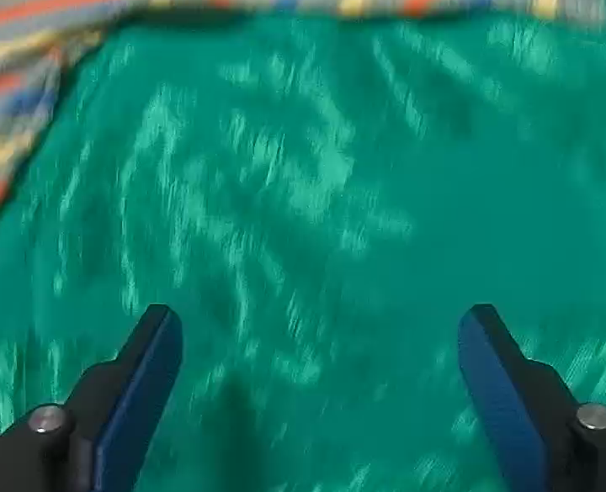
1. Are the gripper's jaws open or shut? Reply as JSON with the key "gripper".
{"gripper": "open"}
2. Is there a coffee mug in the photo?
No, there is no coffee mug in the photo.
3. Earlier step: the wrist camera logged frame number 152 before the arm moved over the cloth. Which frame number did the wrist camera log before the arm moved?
The wrist camera logged frame number 152.
4. Does the surface at (59, 333) appear closer to the camera than the surface at (86, 2) in this picture? Answer yes or no.
Yes.
5. Quick check: how far is the surface at (488, 145) from the surface at (279, 95)? Measure in centimeters. Tell me briefly.
Around 7.8 centimetres.
6. Estimate the distance that separates the green blanket at pixel (479, 192) and the surface at (190, 233). Measure in centimeters. Answer in a sentence.
It comes to 9.1 centimetres.
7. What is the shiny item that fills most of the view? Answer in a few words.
A green cloth
8. Checking: how far is the surface at (239, 243) from my camera right now? Measure in centimeters. Tell me briefly.
Maybe 15.7 centimetres.
